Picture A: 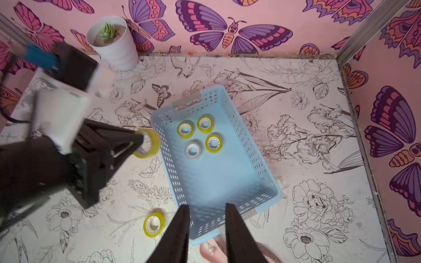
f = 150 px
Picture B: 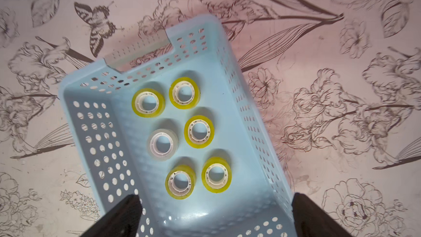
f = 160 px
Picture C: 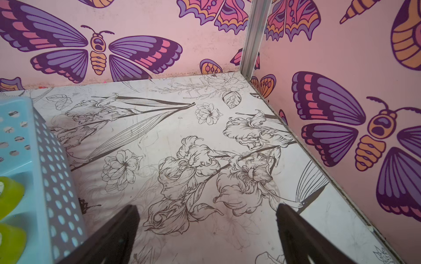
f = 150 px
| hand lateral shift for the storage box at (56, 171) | 154 millimeters to the left |
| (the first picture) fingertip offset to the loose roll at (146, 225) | 148 millimeters to the left / 268 millimeters down / 159 millimeters forward |
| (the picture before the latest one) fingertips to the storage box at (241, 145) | 183 millimeters |
